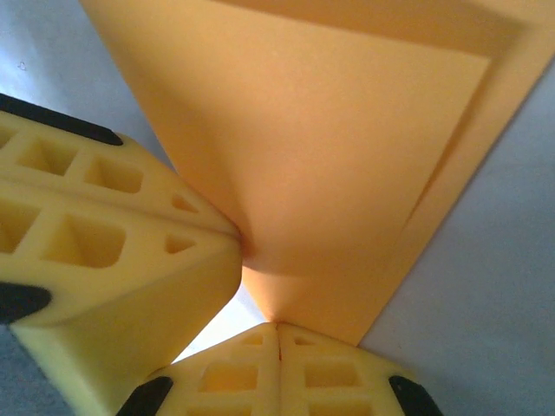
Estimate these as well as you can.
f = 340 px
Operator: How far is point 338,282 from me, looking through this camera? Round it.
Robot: 0.07 meters
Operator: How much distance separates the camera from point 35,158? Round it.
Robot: 0.06 meters
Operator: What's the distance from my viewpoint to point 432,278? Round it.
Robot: 0.06 meters
